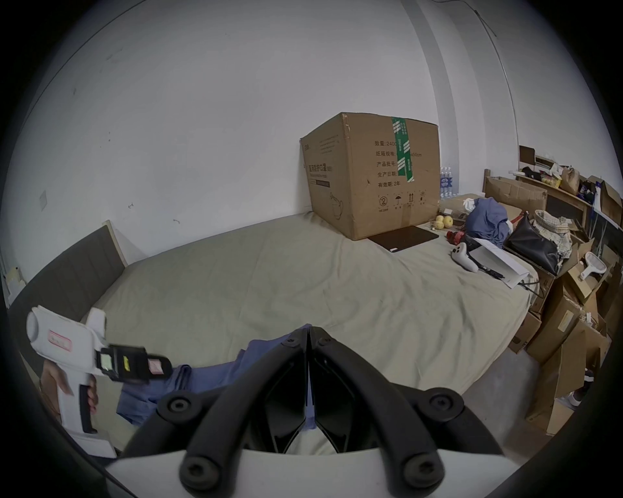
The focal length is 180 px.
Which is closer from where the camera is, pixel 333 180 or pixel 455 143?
pixel 333 180

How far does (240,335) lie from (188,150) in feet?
3.65

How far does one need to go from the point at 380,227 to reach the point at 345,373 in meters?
0.75

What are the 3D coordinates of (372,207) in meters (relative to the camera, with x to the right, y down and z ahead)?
(0.241, -0.168, 0.698)

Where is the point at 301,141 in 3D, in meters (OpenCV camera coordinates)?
(-0.066, -0.694, 1.055)

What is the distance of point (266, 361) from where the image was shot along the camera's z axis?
6.9 cm

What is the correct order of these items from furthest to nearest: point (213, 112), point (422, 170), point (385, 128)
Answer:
point (213, 112)
point (422, 170)
point (385, 128)

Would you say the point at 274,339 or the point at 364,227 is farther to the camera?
the point at 364,227

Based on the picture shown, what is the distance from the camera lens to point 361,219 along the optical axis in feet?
2.33

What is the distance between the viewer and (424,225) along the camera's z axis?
77.2 centimetres

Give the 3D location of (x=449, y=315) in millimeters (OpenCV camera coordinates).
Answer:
(309, 148, 321)

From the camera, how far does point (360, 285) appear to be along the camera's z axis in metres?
0.48

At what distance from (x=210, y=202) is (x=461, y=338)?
1313 mm

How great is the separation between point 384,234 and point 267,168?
810mm

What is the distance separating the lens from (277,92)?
0.87 m

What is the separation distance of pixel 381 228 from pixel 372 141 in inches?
14.11

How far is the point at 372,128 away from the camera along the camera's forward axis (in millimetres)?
565

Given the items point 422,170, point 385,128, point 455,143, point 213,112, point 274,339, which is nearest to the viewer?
point 274,339

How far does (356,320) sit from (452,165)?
1.91 meters

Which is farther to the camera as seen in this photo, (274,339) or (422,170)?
(422,170)

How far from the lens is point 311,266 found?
59.4 centimetres

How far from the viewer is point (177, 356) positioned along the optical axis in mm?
307

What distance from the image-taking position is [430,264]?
0.51m
